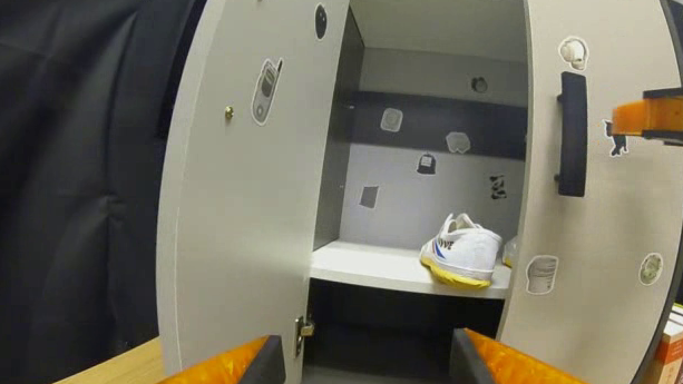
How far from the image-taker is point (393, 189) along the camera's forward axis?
2.250 feet

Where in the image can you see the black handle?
(572,135)

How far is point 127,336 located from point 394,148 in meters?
0.994

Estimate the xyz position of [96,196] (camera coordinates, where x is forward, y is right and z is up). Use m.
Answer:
(0.839, -0.695, -0.022)

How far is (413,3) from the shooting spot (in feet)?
1.606

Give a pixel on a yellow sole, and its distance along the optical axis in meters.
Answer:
[459, 279], 0.361 meters

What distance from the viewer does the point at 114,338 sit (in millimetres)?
841

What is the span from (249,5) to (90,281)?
0.988 metres

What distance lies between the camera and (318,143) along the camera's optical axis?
391mm

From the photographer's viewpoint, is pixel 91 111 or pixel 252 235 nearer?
pixel 252 235

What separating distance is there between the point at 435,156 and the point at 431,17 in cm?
29.9

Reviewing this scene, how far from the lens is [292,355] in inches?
15.32

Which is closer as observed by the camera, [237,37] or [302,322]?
[237,37]

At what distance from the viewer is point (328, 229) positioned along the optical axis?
1.973ft

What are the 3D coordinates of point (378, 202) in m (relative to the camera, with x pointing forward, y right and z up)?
(0.691, 0.071, -0.022)

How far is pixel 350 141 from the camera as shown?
27.20 inches

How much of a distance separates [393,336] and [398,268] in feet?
0.899

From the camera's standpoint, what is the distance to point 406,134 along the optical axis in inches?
26.67

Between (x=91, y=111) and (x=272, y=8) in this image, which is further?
(x=91, y=111)
